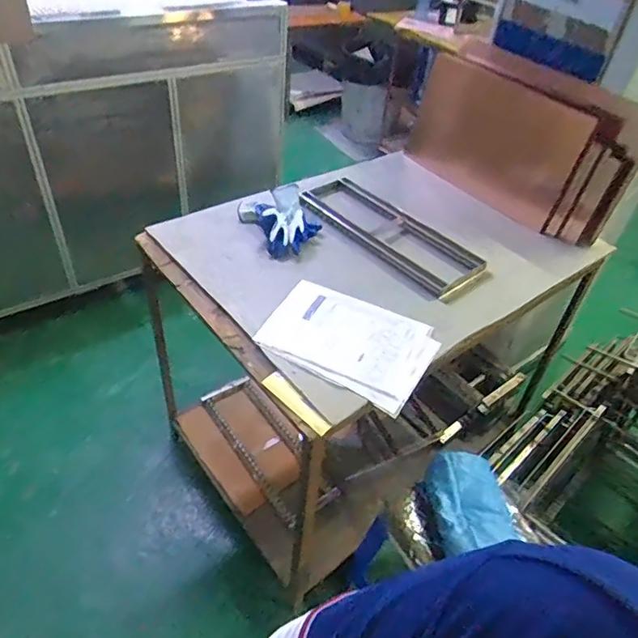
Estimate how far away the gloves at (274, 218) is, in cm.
131.0
